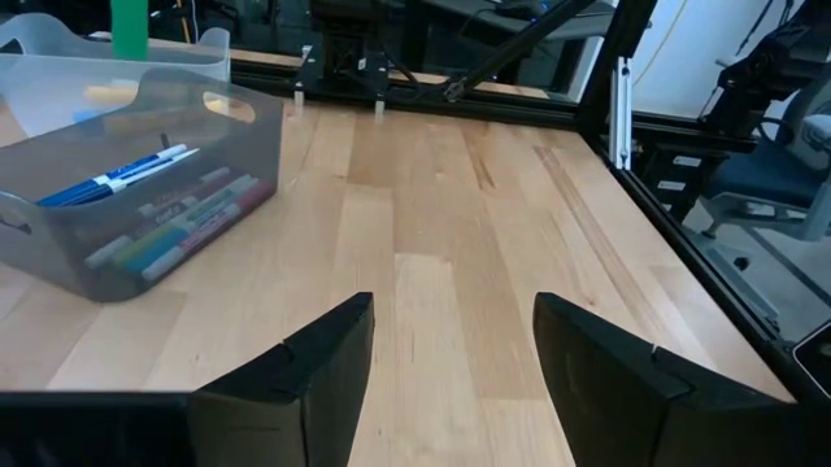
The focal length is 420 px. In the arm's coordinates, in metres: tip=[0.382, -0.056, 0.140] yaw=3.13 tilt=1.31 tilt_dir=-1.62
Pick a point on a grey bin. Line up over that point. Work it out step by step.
Grey bin: at (131, 195)
Going straight down, the gripper lands: below the image
Gap right in the image ≈ -0.170 m
Gap up in the image ≈ 0.134 m
Image right, in the arm's axes = (cos(yaw), sin(yaw)) = (cos(3.13), sin(3.13)) = (-1.000, 0.012)
Image up, in the arm's axes = (-sin(yaw), cos(yaw)) = (-0.012, -1.000)
Move = gap right · image right + gap up · image up = -0.170 · (-1.000, 0.012) + 0.134 · (-0.012, -1.000) = (0.168, -0.136) m
Goal = tip + move = (0.382, -0.056) + (0.168, -0.136) = (0.550, -0.192) m
Length of the move = √(0.168² + (-0.136)²) = 0.216 m
Lined up before moving (within 0.02 m)? 0.216 ≥ 0.02, so no
